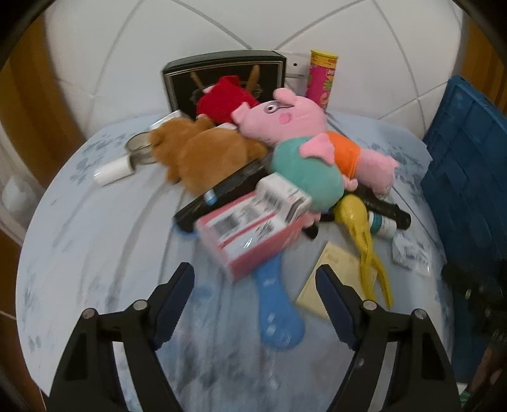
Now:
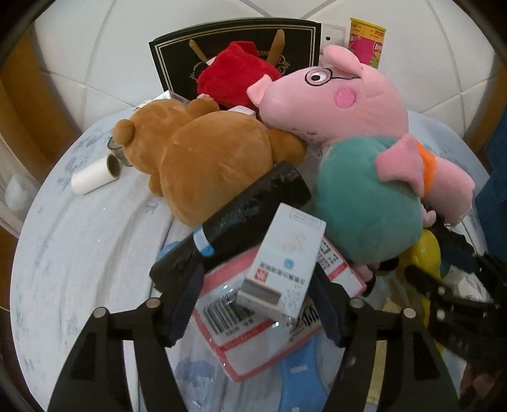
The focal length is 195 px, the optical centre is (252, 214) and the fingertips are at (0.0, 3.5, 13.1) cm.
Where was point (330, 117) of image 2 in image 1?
[277, 129]
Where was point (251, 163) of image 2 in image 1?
[235, 157]
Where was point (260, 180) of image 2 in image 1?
[241, 168]
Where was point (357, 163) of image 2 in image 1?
[290, 150]
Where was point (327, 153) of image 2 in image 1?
[276, 149]
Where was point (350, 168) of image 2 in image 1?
[286, 154]
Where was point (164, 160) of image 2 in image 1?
[185, 155]
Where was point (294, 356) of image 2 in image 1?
[266, 266]
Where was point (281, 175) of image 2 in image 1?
[253, 167]
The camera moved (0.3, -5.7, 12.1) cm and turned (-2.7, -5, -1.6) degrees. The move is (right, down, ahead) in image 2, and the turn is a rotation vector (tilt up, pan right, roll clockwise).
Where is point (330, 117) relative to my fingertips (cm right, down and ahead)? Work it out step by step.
Match in image 1: (277, 129)
Lens distortion: too large to triangulate
Estimated depth ≈ 12.1 cm
Right of the camera ≈ 5.7 cm
Down from the camera ≈ -7.1 cm
Offset = (right, down, depth) - fingertips = (5.7, -7.1, 12.1) - (0.0, 3.5, 13.1) = (5.7, -10.6, -1.0) cm
Would closing now pinch that exact spot? no
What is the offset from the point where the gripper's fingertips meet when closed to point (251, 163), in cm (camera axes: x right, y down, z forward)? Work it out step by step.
Match in image 1: (235, 157)
Lens distortion: too large to triangulate
Estimated depth ≈ 15.0 cm
Right of the camera = (x - centre x) × depth / focal length = (251 - 252) × 15.0 / 195 = -0.1 cm
Down from the camera = (y - centre y) × depth / focal length = (163 - 214) × 15.0 / 195 = -3.9 cm
Offset = (right, down, depth) - fingertips = (-0.1, -3.9, 15.0) - (0.0, 3.5, 13.1) = (-0.1, -7.4, 1.9) cm
Would closing now pinch that exact spot? no
